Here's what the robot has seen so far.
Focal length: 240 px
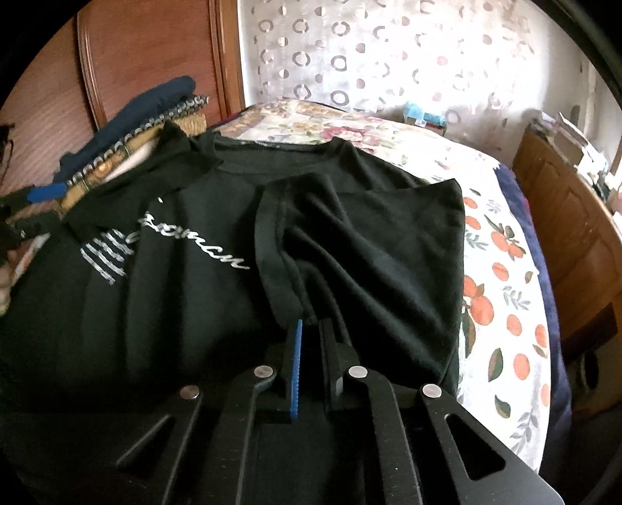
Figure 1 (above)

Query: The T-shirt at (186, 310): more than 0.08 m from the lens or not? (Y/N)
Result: Y
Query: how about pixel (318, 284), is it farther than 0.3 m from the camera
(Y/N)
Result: N
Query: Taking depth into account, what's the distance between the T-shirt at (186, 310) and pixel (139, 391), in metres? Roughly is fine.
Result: 0.06 m
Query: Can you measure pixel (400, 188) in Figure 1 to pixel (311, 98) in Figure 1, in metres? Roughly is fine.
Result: 1.96 m
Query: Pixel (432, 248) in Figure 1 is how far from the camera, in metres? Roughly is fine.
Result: 0.16 m
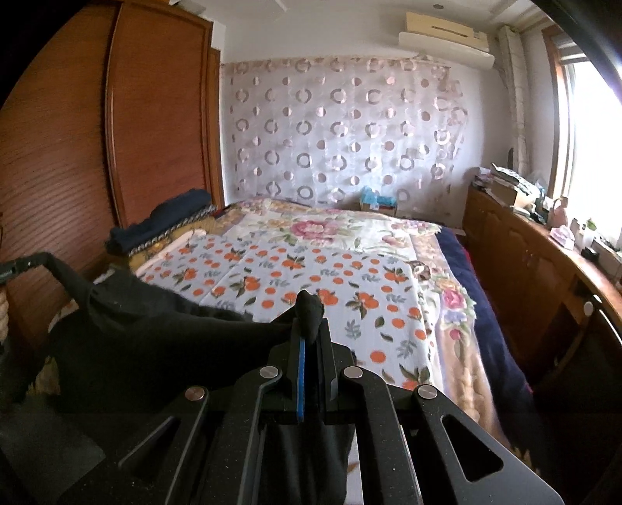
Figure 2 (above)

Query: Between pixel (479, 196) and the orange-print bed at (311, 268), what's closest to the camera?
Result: the orange-print bed at (311, 268)
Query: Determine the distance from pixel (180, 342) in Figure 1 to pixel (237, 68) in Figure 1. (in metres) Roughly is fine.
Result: 2.23 m
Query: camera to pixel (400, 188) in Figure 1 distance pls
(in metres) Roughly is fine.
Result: 0.22 m
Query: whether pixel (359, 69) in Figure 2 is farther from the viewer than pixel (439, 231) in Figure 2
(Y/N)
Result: Y
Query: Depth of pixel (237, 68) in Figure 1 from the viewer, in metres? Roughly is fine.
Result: 1.49 m
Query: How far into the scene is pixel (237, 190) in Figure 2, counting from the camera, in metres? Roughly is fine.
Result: 2.37 m
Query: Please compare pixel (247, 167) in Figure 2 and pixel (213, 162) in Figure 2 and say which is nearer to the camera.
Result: pixel (213, 162) in Figure 2
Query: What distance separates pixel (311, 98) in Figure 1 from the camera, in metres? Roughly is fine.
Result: 1.67 m
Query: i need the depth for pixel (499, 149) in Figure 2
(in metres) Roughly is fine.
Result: 1.56 m
